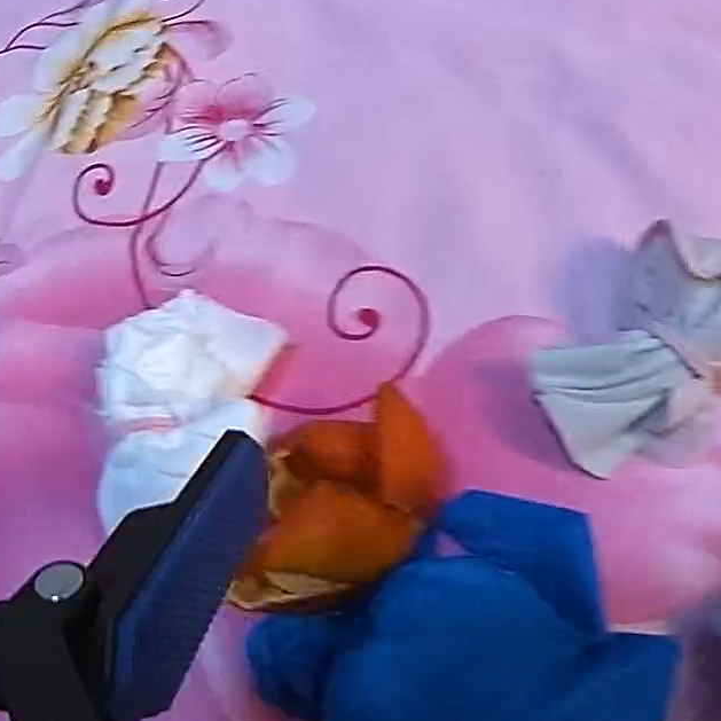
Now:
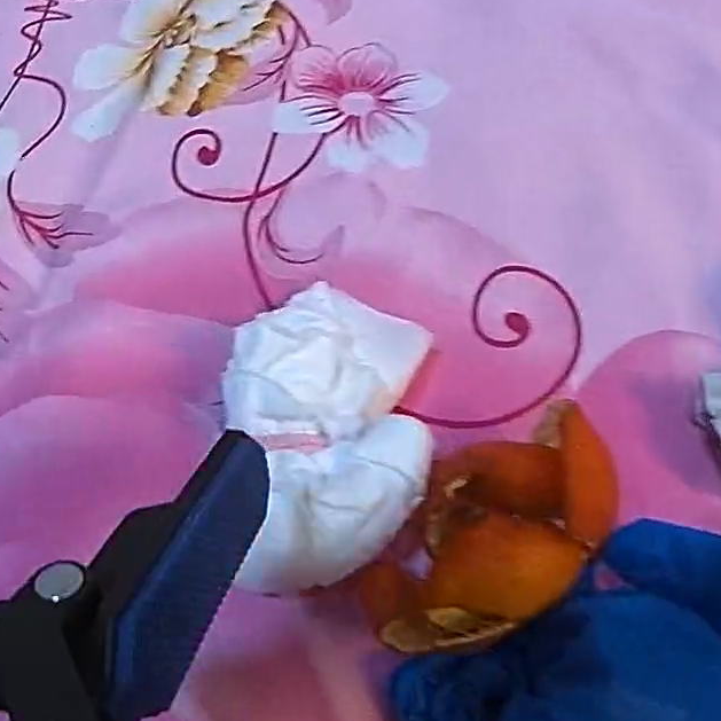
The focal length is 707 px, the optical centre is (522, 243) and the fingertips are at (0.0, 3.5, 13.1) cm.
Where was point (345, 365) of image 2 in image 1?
[197, 358]
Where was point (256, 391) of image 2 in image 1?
[121, 383]
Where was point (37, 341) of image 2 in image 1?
out of view
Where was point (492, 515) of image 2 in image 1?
[318, 485]
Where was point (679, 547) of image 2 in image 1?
[505, 516]
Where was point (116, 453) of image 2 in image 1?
[26, 449]
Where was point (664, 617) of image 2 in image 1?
[491, 582]
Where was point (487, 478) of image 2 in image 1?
[308, 450]
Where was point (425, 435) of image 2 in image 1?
[265, 415]
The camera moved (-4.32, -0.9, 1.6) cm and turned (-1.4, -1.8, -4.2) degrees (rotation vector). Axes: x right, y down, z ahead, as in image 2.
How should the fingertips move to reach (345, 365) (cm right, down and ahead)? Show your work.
Match in image 1: (197, 358)
Lens distortion: too large to triangulate
Estimated depth ≈ 16.6 cm
Right of the camera ≈ -4.3 cm
Down from the camera ≈ 3.0 cm
Offset = (right, down, depth) − fingertips = (-4.3, 3.0, 16.6) − (0.0, 3.5, 13.1) = (-4.3, -0.5, 3.5) cm
Would closing now pinch that exact spot? no
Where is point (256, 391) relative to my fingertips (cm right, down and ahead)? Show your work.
Match in image 1: (121, 383)
Lens distortion: too large to triangulate
Estimated depth ≈ 15.5 cm
Right of the camera ≈ -6.3 cm
Down from the camera ≈ 3.5 cm
Offset = (right, down, depth) − fingertips = (-6.3, 3.5, 15.5) − (0.0, 3.5, 13.1) = (-6.3, 0.0, 2.4) cm
Would closing now pinch that exact spot? no
